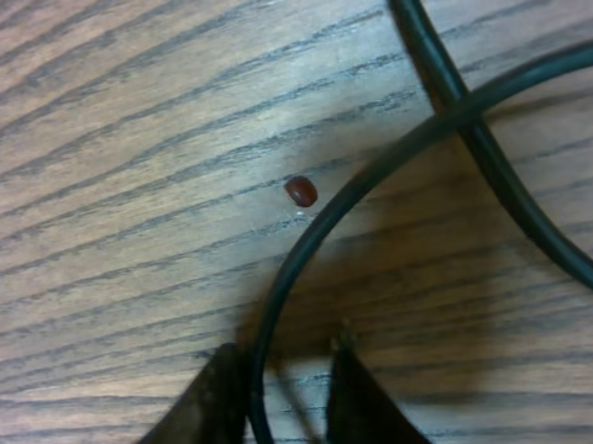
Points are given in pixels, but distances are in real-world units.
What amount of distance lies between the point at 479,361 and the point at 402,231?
0.115 feet

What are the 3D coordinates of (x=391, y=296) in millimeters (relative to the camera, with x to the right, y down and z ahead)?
(22, 17, 93)

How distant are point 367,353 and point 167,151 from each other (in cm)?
6.9

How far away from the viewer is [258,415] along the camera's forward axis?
0.322 feet

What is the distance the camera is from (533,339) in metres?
0.089

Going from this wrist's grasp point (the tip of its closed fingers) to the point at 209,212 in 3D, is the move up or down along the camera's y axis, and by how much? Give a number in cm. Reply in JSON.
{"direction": "up", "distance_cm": 3.7}

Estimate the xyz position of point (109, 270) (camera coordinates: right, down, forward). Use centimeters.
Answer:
(-5.0, 1.3, 10.6)

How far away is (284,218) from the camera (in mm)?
95

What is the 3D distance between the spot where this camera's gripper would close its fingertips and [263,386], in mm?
10

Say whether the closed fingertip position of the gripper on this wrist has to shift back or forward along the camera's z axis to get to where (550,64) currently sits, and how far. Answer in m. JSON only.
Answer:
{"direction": "back", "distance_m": 0.017}

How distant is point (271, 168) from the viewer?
94mm

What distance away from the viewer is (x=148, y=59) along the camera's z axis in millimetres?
95

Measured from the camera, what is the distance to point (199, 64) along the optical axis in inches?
3.66

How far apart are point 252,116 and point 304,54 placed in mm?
18

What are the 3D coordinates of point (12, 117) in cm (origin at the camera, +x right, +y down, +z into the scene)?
(-7.5, -2.8, 10.4)

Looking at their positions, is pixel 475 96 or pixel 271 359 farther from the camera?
pixel 271 359

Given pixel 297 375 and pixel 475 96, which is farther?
pixel 297 375

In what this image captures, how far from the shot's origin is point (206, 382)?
2.80 inches

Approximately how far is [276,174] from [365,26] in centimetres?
3.7

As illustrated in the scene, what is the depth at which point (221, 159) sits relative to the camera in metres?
0.095

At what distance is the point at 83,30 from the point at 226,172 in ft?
0.164

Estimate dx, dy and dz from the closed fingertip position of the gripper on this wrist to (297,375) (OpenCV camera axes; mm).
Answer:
(1, 4, 5)

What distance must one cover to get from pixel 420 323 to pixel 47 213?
0.100m

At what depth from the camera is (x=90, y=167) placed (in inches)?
4.03

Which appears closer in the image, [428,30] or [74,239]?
[428,30]
